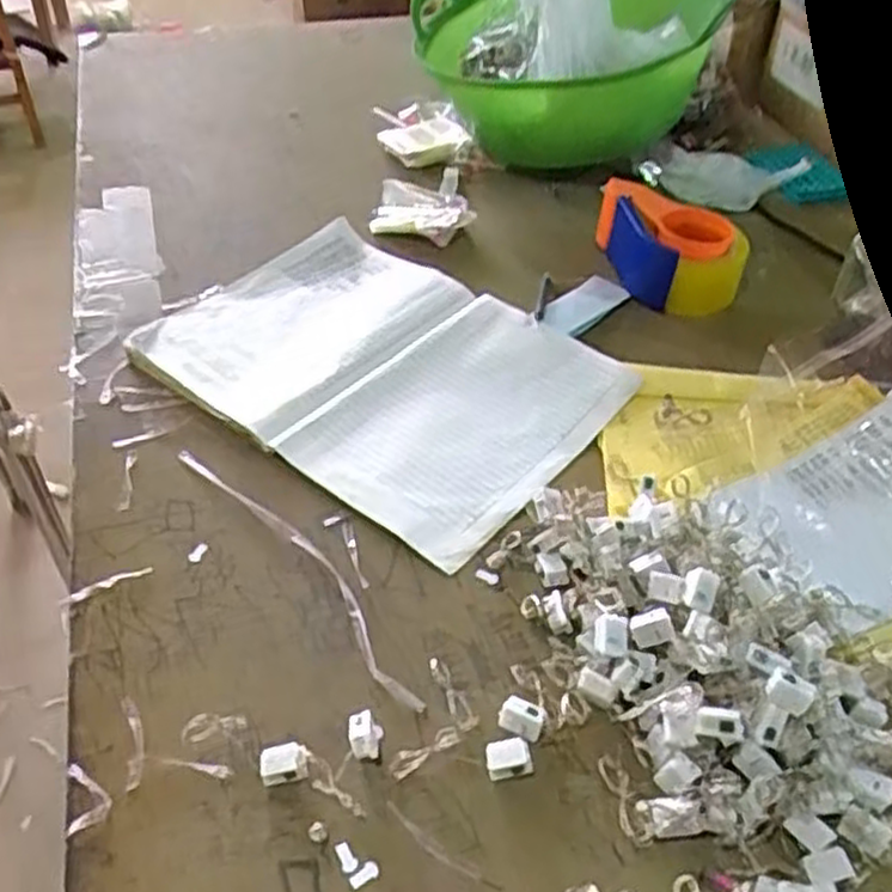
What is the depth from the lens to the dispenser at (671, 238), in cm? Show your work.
Edge pixels: (597, 228), (741, 282)
Real span across the view ≈ 16.5 cm
Apparent span = sqrt((741 - 597)^2 + (282 - 228)^2) = 154 px
Focal length ≈ 900 px
Distance from the camera = focal length * real span / apparent span = 900 * 16.5 / 154 = 96.4 cm
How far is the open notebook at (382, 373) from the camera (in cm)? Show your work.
Edge pixels: (126, 344), (639, 382)
Real span across the view ≈ 47.7 cm
Apparent span = sqrt((639 - 126)^2 + (382 - 344)^2) = 514 px
Distance from the camera = focal length * real span / apparent span = 900 * 47.7 / 514 = 83.5 cm
